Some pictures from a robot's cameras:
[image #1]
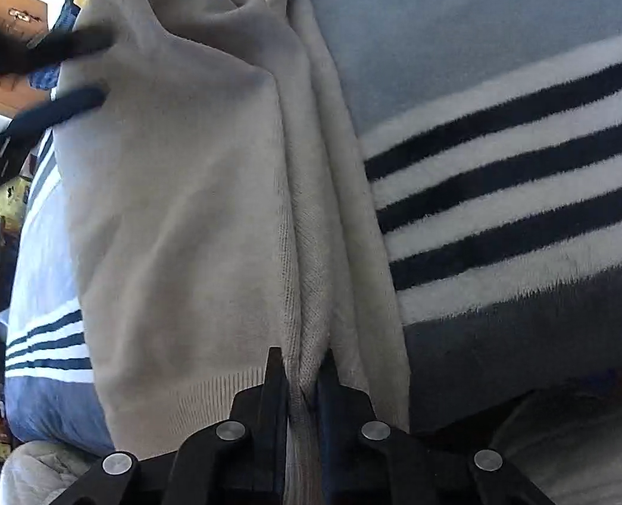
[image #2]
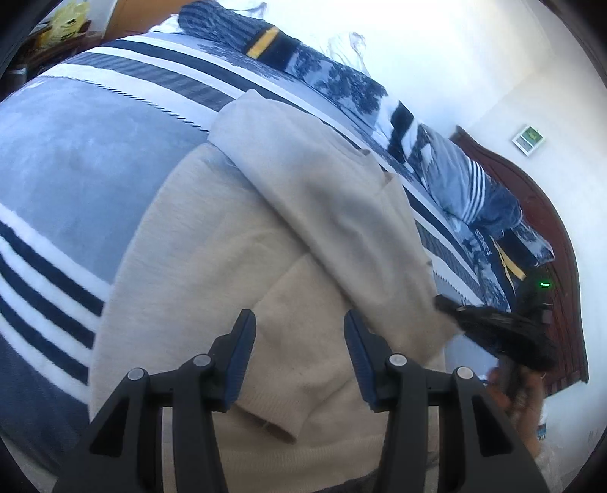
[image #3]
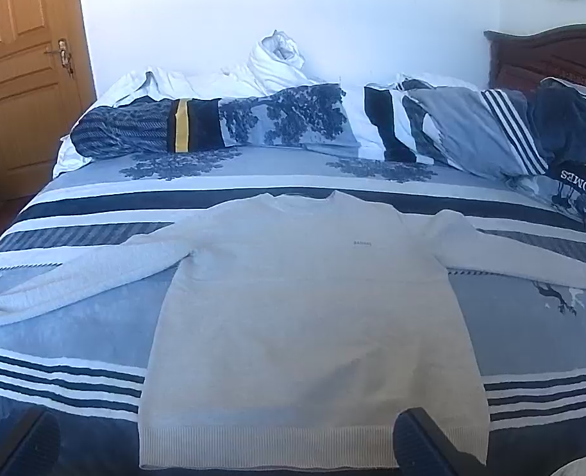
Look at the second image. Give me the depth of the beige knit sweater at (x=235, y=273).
18.3 cm

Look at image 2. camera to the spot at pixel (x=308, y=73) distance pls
65.9 cm

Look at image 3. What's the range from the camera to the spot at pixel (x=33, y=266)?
66.4 cm

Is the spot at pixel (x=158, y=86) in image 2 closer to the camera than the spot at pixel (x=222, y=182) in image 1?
no

